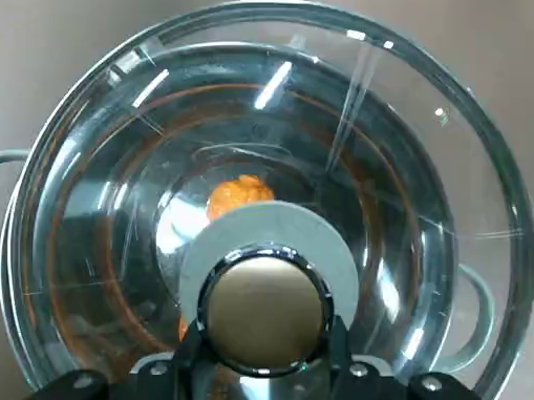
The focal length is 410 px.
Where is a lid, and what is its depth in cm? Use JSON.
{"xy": [286, 124], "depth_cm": 22.7}
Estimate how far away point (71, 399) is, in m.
0.10
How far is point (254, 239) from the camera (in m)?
0.15
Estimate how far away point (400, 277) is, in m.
0.22
